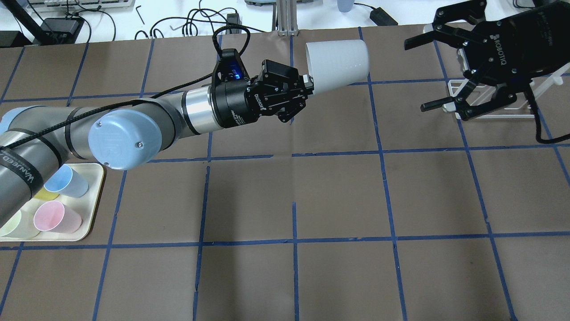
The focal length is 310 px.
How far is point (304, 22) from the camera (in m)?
1.203
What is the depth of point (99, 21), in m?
1.271
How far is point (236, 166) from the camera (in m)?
0.875
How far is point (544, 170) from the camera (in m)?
0.830
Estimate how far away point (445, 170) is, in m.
0.839
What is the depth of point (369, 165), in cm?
86.2
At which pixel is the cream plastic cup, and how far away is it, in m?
(24, 227), 0.778 m
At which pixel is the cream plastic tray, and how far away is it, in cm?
(86, 205), 85.2 cm
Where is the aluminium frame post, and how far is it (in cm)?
(287, 17), 99.7 cm
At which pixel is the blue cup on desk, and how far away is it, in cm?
(344, 6), 117.9 cm
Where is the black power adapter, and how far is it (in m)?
(380, 16), 1.155 m
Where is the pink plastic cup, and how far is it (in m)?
(51, 216), 0.805 m
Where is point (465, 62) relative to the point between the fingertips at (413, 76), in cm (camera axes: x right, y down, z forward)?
5.5, -1.0, -2.7
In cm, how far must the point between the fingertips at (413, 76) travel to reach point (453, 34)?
6.7
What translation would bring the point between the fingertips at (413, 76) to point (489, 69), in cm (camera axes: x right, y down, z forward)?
7.4, 0.4, -4.4
